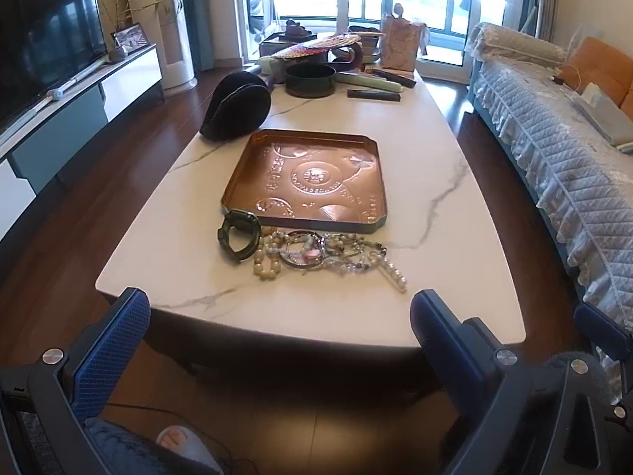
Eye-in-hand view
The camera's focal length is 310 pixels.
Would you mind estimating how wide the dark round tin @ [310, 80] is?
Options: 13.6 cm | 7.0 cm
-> 13.6 cm
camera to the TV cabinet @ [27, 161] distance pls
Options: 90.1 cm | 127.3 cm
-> 90.1 cm
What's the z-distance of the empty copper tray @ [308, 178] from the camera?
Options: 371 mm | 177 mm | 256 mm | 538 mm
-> 538 mm
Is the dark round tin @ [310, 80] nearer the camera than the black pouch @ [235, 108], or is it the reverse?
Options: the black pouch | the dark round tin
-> the black pouch
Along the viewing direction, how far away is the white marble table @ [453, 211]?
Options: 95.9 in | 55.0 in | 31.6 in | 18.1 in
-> 18.1 in
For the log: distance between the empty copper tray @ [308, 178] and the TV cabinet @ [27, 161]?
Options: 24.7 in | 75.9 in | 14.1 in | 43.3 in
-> 43.3 in
